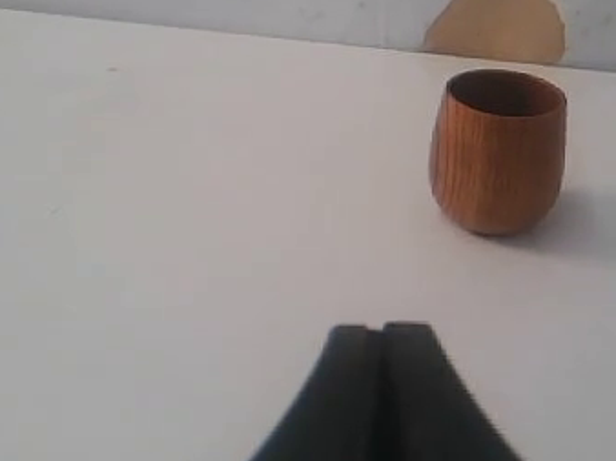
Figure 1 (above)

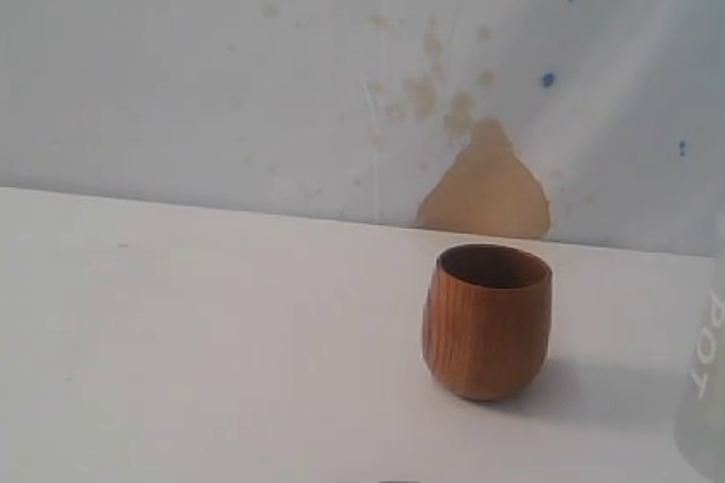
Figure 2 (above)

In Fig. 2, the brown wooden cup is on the right.
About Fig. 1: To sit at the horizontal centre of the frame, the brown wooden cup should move left.
